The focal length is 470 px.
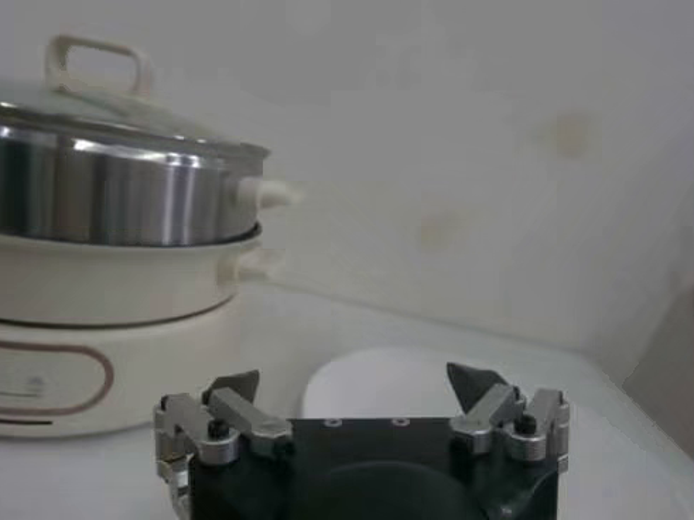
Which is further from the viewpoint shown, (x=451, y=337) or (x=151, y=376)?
(x=451, y=337)

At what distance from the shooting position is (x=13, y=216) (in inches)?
10.23

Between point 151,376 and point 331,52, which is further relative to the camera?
point 331,52

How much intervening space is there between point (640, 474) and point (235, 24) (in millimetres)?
736

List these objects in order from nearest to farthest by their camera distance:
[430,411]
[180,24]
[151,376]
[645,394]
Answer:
[151,376] → [430,411] → [180,24] → [645,394]

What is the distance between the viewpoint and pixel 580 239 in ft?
2.347

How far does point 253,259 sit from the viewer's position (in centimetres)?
36.8

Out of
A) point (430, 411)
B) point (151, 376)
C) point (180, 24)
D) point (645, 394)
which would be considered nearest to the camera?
point (151, 376)

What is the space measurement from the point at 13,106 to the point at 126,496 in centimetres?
24.3

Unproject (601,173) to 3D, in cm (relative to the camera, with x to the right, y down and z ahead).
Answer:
(37.6, -12.8, 69.7)

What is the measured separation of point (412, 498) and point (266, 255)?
28.5 centimetres

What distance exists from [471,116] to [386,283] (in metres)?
0.282

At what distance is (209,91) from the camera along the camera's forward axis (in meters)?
0.703

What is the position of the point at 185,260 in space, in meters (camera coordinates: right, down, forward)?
(-0.113, 0.001, 0.323)

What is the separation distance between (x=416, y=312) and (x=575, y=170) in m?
0.320

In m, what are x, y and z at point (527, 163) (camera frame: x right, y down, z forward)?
(0.269, -0.144, 0.703)

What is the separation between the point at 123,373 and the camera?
31.8cm

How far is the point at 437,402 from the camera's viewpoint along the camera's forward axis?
0.478 metres

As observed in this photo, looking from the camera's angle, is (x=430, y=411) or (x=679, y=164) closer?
(x=430, y=411)

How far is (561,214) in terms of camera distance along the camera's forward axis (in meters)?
0.711

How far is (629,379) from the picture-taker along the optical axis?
0.756m

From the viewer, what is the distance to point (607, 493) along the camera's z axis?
0.383 metres

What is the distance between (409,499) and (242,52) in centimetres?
70.1
